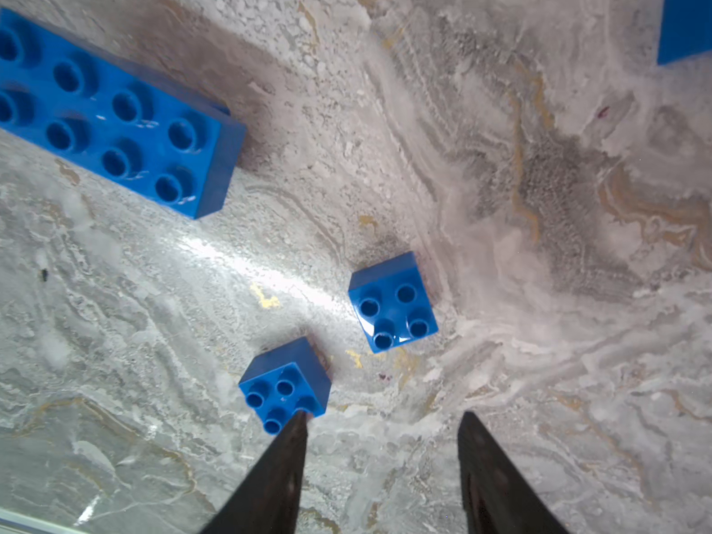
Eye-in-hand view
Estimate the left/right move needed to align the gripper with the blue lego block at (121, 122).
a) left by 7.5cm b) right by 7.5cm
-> a
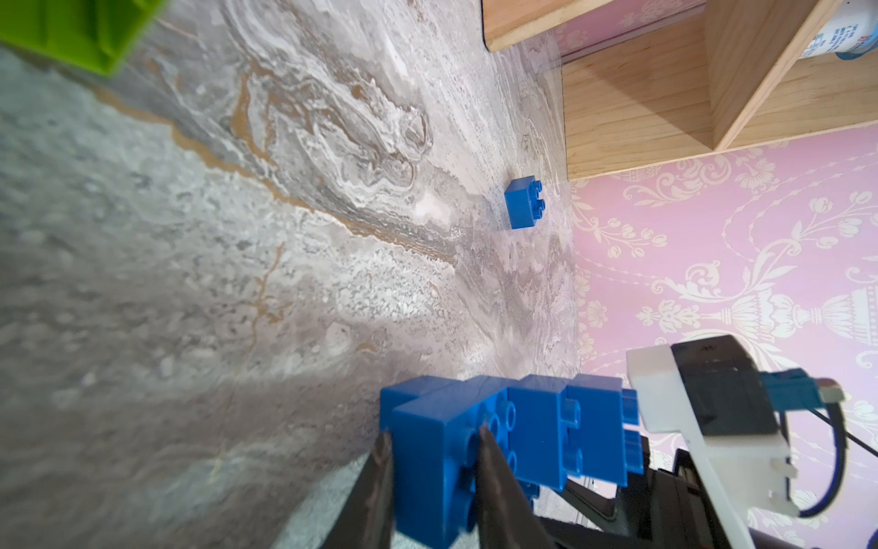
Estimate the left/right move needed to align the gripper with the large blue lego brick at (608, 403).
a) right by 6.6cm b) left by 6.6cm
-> a
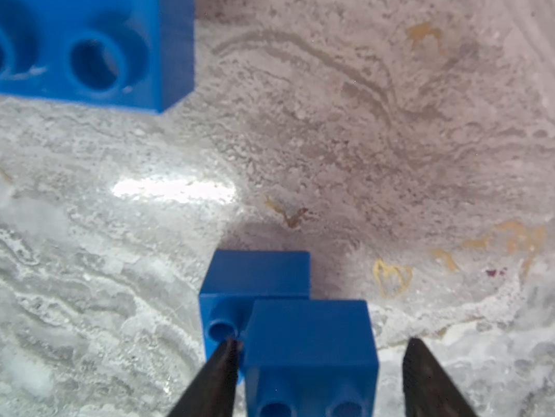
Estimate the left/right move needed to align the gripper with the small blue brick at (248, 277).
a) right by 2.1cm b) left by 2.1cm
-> b
